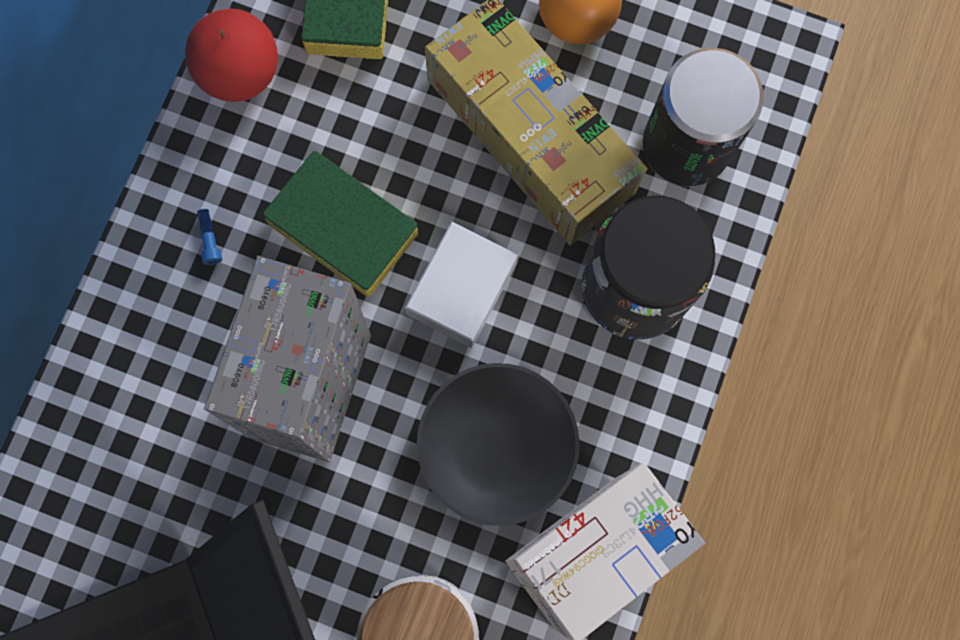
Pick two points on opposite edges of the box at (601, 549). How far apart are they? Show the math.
Real size: about 6.5 cm
Edges: (572, 510), (637, 595)
Size in pixels = sqrt((637 - 572)^2 + (595 - 510)^2) = 107 px
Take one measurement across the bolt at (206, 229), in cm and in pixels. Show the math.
Real size: about 4.7 cm
Edges: (202, 209), (213, 264)
Size in pixels = sqrt((213 - 202)^2 + (264 - 209)^2) = 56 px
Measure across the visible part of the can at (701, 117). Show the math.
Real size: about 7.0 cm
Edges: (658, 96), (744, 139)
Size in pixels = sqrt((744 - 658)^2 + (139 - 96)^2) = 96 px
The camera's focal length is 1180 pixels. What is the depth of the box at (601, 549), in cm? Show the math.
Depth = focal length * real size / size in pixels = 1180 * 6.5 / 107 = 71.7 cm
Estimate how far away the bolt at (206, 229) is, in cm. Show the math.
Depth = focal length * real size / size in pixels = 1180 * 4.7 / 56 = 99.0 cm
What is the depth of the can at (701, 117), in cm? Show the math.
Depth = focal length * real size / size in pixels = 1180 * 7.0 / 96 = 86.0 cm
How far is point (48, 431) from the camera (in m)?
0.915
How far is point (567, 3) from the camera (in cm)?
93.4
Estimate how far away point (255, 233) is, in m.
0.951
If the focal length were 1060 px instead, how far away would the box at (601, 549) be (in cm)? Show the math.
Depth = focal length * real size / size in pixels = 1060 * 6.5 / 107 = 64.4 cm
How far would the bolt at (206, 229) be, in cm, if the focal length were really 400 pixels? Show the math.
Depth = focal length * real size / size in pixels = 400 * 4.7 / 56 = 33.6 cm
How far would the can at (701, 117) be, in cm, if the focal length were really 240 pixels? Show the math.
Depth = focal length * real size / size in pixels = 240 * 7.0 / 96 = 17.5 cm
